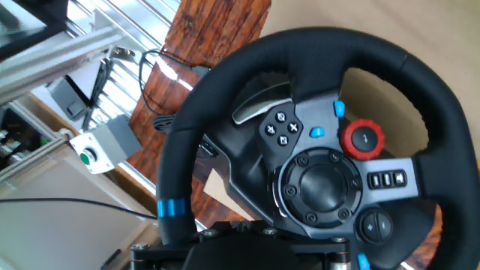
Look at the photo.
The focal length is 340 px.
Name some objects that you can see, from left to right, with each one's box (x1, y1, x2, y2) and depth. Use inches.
gray electrical box: [70, 115, 141, 173]; 22.3 in
black cable: [82, 58, 113, 130]; 22.2 in
black cable: [139, 49, 209, 133]; 21.8 in
black steering wheel: [157, 28, 480, 269]; 11.4 in
brown cardboard: [204, 170, 254, 220]; 23.7 in

